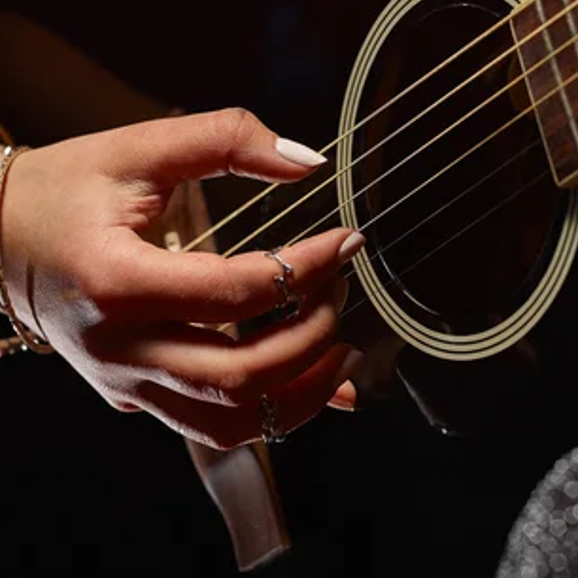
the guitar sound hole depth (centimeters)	51
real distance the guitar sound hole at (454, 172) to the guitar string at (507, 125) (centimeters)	3
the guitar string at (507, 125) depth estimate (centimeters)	49
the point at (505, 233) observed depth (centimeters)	50
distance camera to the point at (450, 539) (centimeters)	52
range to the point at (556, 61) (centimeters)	47
